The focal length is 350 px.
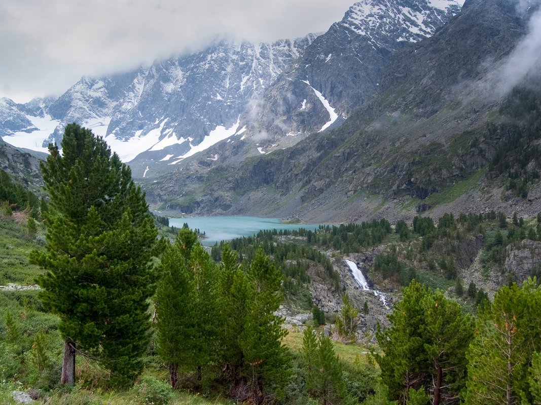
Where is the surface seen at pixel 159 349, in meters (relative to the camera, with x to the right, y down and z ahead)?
(-6.01, 8.04, 19.30)

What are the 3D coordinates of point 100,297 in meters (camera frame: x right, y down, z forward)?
(-6.82, 3.83, 14.29)

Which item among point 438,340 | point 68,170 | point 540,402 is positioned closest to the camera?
point 540,402

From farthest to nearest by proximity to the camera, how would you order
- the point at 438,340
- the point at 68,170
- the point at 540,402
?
the point at 438,340, the point at 68,170, the point at 540,402

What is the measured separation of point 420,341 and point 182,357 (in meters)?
13.9

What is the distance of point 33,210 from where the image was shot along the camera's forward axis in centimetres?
5681

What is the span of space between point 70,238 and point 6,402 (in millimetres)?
6174

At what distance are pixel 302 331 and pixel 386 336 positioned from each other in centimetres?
1973

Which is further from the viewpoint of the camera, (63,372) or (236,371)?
(236,371)

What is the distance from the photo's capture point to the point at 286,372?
21.3 meters

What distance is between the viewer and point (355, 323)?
5096 centimetres

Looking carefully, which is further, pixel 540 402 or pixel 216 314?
pixel 216 314

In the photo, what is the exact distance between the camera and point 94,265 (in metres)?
14.2

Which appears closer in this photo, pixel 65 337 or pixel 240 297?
pixel 65 337

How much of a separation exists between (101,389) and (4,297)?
13.0 m

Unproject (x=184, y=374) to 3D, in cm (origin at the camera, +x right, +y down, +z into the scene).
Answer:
(-516, 1042, 2133)

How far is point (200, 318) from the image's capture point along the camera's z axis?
20740 millimetres

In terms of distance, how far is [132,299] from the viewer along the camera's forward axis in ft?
50.2

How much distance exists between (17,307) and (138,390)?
1245 centimetres

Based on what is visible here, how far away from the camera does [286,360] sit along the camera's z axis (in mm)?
21432

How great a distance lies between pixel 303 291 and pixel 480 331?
2116 inches

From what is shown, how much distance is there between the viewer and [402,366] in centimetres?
2106

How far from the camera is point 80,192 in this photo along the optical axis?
52.8ft
